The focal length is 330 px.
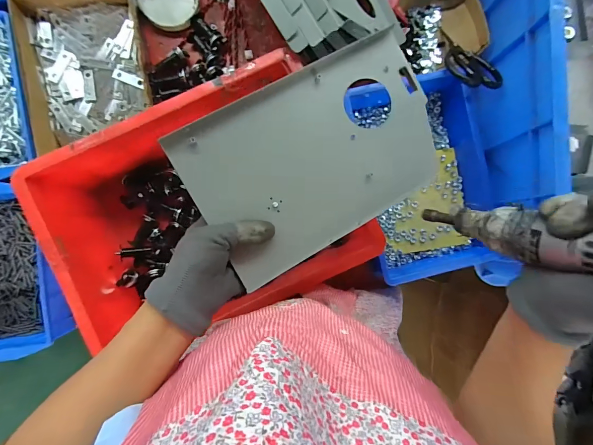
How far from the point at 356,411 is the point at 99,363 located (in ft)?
0.722

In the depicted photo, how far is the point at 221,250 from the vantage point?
298 millimetres

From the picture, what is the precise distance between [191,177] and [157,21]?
41.6 cm

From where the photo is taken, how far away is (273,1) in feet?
1.370

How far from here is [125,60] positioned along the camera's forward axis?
0.544 meters

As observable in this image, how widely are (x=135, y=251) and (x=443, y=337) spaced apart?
0.794 m

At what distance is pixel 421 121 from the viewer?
1.170 feet

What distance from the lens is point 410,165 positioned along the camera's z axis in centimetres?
35.0

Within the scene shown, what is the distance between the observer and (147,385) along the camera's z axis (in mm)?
278

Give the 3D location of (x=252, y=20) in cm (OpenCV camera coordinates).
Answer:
(-7.8, -36.2, 59.0)

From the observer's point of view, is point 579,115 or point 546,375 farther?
point 579,115

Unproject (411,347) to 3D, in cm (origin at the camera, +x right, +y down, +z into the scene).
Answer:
(34.7, 37.6, 99.2)

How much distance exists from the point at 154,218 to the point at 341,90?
37.7 centimetres

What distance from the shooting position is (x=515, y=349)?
272 millimetres

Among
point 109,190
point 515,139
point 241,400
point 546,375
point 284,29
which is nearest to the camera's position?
point 241,400

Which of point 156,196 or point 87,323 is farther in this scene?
point 156,196

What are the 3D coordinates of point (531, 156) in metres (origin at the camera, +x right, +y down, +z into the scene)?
(0.318, -0.089, 0.445)

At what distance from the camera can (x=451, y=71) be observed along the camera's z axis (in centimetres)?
49.3

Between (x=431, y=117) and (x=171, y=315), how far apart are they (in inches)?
20.19

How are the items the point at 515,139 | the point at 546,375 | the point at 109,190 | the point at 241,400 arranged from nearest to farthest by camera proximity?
the point at 241,400, the point at 546,375, the point at 515,139, the point at 109,190

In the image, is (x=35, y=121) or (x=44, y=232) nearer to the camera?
(x=44, y=232)

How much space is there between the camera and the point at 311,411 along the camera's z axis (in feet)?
0.540

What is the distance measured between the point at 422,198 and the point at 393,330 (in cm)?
23.5
